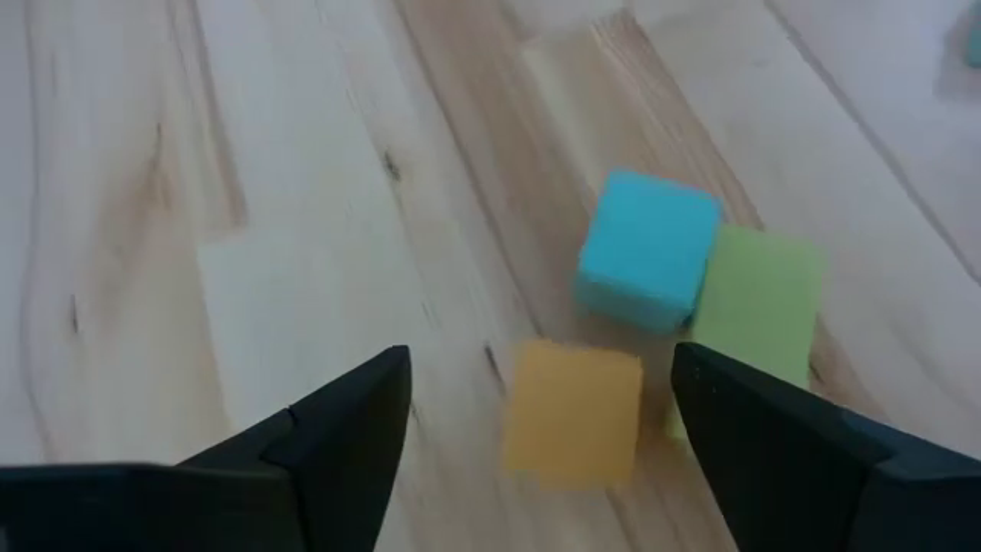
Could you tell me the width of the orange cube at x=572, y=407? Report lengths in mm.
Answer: ~29 mm
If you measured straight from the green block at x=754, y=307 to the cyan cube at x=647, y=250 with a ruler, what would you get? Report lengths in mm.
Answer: ~33 mm
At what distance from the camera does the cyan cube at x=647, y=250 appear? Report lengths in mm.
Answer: ~121 mm
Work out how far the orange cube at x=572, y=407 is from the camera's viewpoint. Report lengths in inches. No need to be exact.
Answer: ~4 in
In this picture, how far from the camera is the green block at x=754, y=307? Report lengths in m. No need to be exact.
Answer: ~0.13 m
